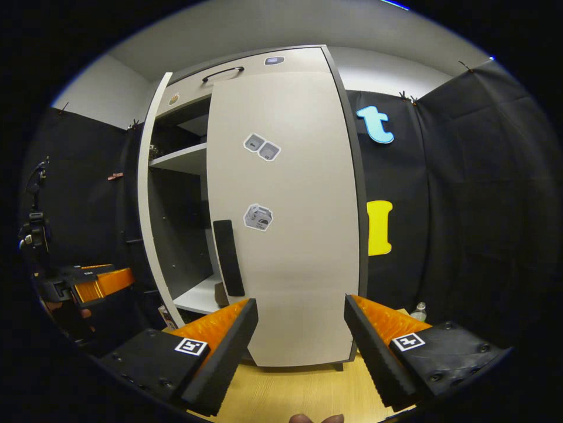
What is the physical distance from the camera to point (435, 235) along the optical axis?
0.81 metres

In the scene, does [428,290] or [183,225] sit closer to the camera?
[183,225]

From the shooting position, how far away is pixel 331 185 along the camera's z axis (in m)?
0.31

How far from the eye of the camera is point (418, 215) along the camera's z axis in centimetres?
88.3

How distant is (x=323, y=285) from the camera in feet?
1.05

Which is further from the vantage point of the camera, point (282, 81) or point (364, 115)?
point (364, 115)

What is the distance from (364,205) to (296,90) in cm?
29.2

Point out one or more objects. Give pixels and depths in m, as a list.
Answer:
- shoe (221, 294): 0.428 m

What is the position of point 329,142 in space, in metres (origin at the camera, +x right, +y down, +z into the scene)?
(0.083, -0.138, 0.303)

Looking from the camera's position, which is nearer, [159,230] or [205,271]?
[159,230]

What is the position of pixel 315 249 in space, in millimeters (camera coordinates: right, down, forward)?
(59, 76, 318)

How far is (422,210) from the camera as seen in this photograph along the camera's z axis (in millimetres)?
878

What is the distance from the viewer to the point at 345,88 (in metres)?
0.95

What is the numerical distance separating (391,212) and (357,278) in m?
0.77

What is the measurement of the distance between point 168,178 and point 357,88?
4.164 ft

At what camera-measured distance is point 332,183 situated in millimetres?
307

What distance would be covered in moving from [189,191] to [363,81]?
1.36m

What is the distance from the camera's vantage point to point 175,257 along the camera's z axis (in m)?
0.49
